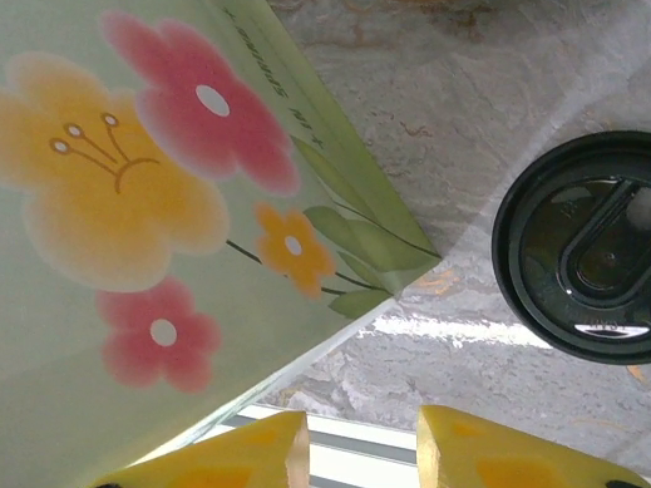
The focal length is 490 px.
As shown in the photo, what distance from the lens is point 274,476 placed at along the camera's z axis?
0.220ft

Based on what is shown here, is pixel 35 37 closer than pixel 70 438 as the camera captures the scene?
No

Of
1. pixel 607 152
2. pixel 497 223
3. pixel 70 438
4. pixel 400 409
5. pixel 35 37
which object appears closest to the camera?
pixel 70 438

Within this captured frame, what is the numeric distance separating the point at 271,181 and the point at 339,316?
47 millimetres

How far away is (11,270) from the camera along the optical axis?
0.081 m

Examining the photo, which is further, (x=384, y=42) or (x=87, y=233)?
(x=384, y=42)

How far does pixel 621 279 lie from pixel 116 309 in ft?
0.544

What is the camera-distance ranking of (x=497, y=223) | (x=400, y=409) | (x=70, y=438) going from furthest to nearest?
(x=400, y=409), (x=497, y=223), (x=70, y=438)

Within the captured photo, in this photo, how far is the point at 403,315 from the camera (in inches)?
9.35

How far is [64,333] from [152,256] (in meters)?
0.025

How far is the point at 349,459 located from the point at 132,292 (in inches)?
8.35

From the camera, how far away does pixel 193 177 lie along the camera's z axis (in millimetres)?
126

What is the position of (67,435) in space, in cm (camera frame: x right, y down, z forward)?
(-3.9, 2.9, 7.7)

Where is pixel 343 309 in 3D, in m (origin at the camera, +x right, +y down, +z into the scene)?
(0.005, 0.020, 0.148)

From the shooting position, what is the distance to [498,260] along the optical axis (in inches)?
7.86

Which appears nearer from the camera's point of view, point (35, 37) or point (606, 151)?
point (35, 37)

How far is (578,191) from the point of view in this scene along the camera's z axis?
0.576 ft

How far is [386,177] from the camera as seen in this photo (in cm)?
22.9

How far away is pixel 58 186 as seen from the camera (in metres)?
0.095

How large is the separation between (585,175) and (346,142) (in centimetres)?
10.0

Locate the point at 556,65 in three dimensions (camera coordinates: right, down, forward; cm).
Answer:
(8.9, -6.8, 18.2)

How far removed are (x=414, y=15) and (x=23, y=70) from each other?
0.515 ft

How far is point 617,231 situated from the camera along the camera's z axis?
0.170 m
